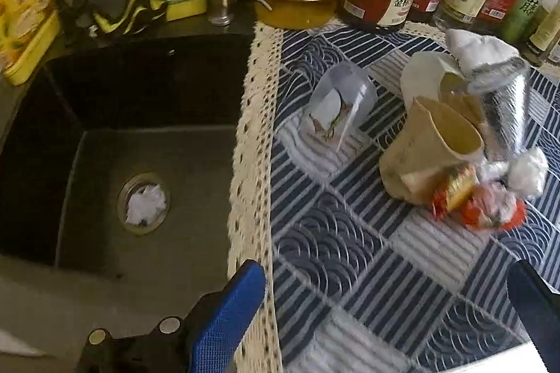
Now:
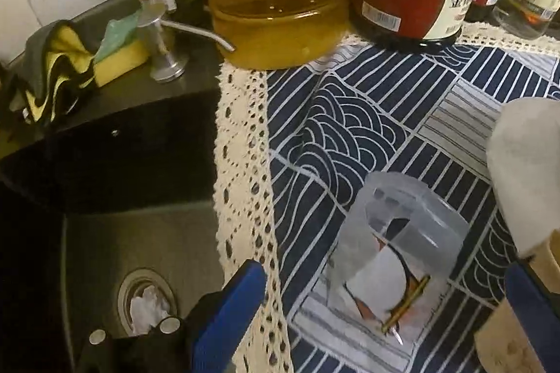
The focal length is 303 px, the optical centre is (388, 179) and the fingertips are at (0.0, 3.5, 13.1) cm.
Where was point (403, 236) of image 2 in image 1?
[342, 84]
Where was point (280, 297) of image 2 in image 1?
[272, 123]
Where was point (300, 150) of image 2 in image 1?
[297, 64]
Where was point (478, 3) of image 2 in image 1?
[419, 9]
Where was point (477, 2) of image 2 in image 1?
[418, 8]
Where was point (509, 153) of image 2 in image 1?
[410, 74]
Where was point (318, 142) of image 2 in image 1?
[308, 61]
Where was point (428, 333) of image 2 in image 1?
[352, 161]
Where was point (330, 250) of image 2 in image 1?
[304, 105]
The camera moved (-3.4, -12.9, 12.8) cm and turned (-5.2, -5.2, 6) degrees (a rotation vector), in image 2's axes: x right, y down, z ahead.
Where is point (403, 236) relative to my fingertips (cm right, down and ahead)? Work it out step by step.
Match in image 1: (342, 84)
Lens distortion: small
Without the rotation = (342, 84) rotated by (5.2, 5.2, -6) degrees = (357, 58)
Shift in y = 58 - 236 = -178 px
Pixels from centre = 58 - 179 = -121 px
Depth = (focal length * move down - pixels from centre * move ahead) / shift = (303 * (-12.9) - (-121) * 12.8) / (-178) = (-3908.7 - (-1548.8)) / (-178) = -2359.9 / (-178) = 13.3 cm
Right of the camera = (x - centre x) * depth / focal length = (403 - 388) * 13.3 / 303 = 0.7 cm
Down from the camera = (y - centre y) * depth / focal length = (236 - 179) * 13.3 / 303 = 2.5 cm
From the fingertips = (right, down, depth) - fingertips = (0.7, 2.5, 13.3) - (0.0, 3.5, 13.1) = (0.7, -1.0, 0.2) cm
If I closed now, would that point be between the fingertips? yes
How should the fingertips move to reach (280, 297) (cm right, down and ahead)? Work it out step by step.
Match in image 1: (272, 123)
Lens distortion: too large to triangulate
Depth ≈ 14.4 cm
Right of the camera ≈ -5.7 cm
Down from the camera ≈ 6.2 cm
From the fingertips = (right, down, depth) - fingertips = (-5.7, 6.2, 14.4) - (0.0, 3.5, 13.1) = (-5.7, 2.7, 1.3) cm
If I closed now, would that point be between the fingertips? no
